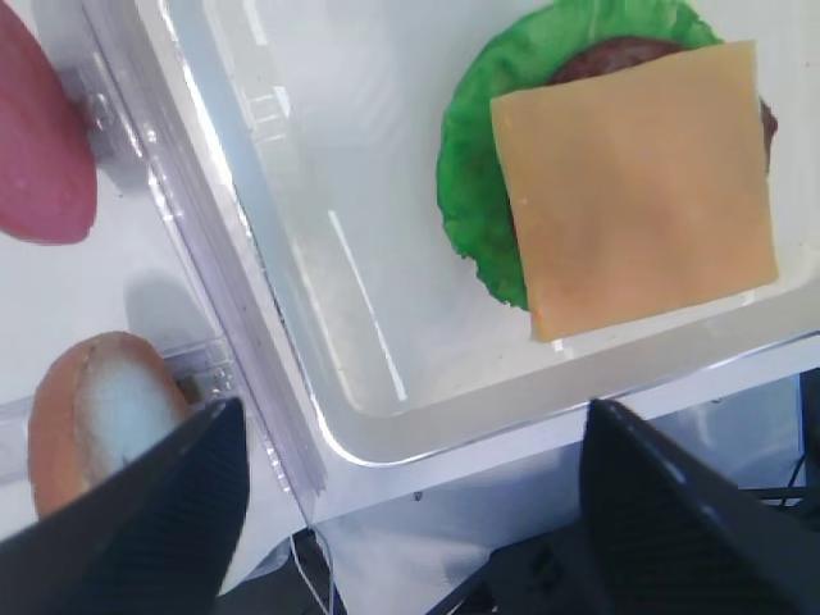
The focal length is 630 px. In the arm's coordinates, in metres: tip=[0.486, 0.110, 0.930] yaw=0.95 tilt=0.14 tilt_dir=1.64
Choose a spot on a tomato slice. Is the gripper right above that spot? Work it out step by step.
Tomato slice: pixel (39, 142)
Spot straight below the gripper: (370, 247)
Offset right in the image ≈ -0.096 m
Offset up in the image ≈ 0.048 m
Image right, in the arm's axes = (cos(yaw), sin(yaw)) = (cos(0.95), sin(0.95)) = (0.582, 0.813)
Image up, in the arm's axes = (-sin(yaw), cos(yaw)) = (-0.813, 0.582)
Move = offset right × image right + offset up × image up = -0.096 × (0.582, 0.813) + 0.048 × (-0.813, 0.582) = (-0.095, -0.050) m
Goal = tip + move = (0.486, 0.110) + (-0.095, -0.050) = (0.391, 0.060) m
Distance to move = √((-0.095)² + (-0.050)²) = 0.107 m
Lined up (within 0.02 m)? 0.107 ≥ 0.02, so no
